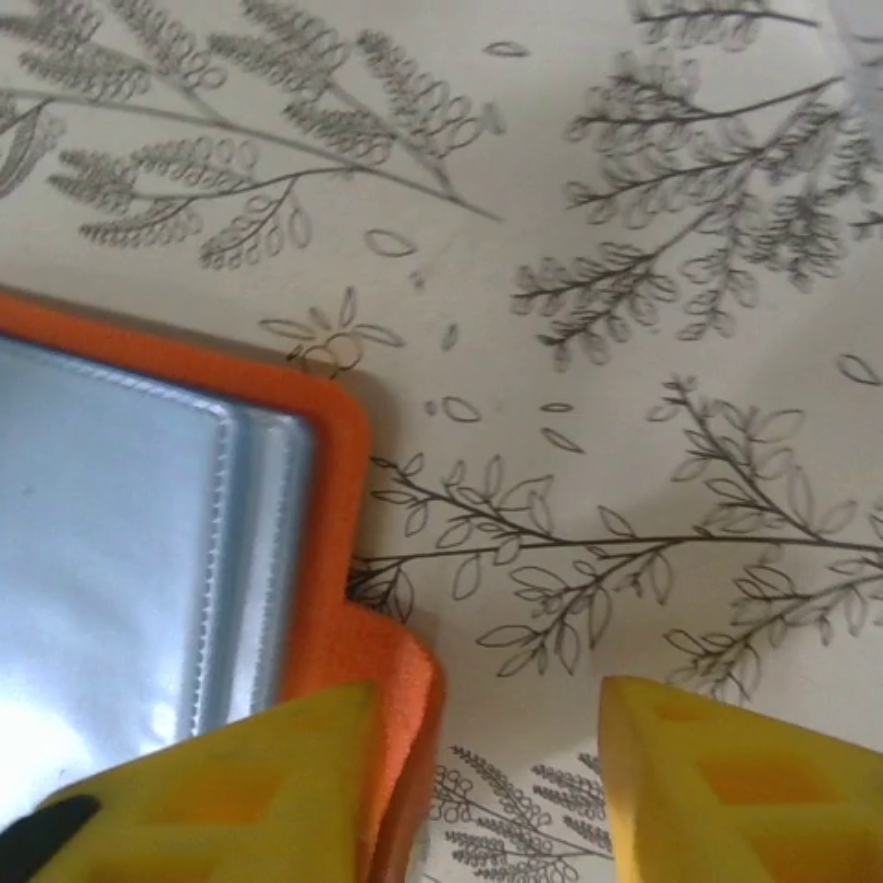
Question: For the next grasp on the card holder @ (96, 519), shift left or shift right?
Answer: Left.

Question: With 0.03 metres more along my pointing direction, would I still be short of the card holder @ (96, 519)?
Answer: No.

